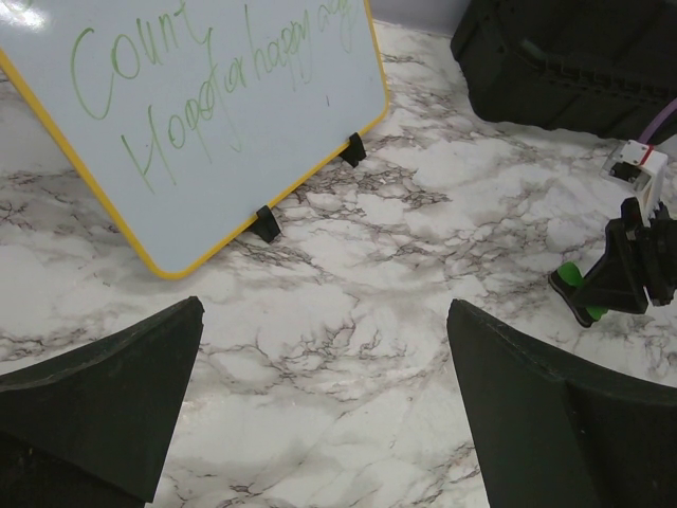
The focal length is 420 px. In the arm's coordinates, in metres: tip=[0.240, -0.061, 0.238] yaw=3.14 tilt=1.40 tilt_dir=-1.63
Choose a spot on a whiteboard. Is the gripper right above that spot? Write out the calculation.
Whiteboard: pixel (194, 110)
Spot straight below the gripper: (253, 412)
Error right in the image ≈ -0.079 m
Error up in the image ≈ 0.208 m
Image right, in the arm's axes = (cos(yaw), sin(yaw)) = (cos(3.14), sin(3.14)) = (-1.000, 0.002)
Image up, in the arm's axes = (-sin(yaw), cos(yaw)) = (-0.002, -1.000)
Move = error right × image right + error up × image up = -0.079 × (-1.000, 0.002) + 0.208 × (-0.002, -1.000) = (0.079, -0.208) m
Goal = tip + move = (0.240, -0.061) + (0.079, -0.208) = (0.319, -0.269) m
Distance to move = √(0.079² + (-0.208)²) = 0.222 m
Lined up (within 0.02 m)? 0.222 ≥ 0.02, so no
